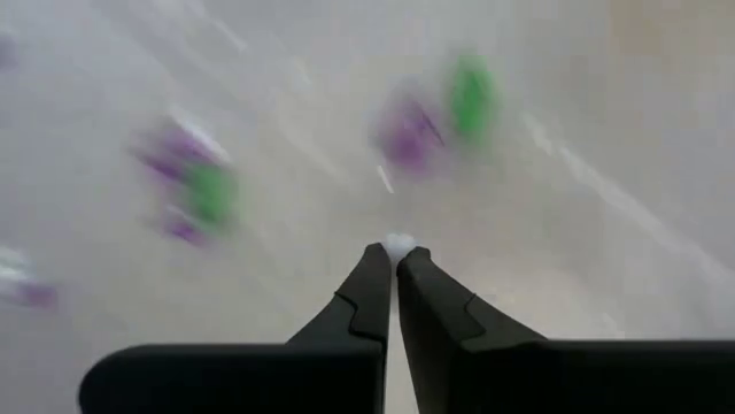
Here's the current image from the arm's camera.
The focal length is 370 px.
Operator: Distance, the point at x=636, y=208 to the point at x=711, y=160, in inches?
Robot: Around 1.2 in, point to point.
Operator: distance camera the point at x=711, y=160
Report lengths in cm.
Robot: That's 13.6 cm.
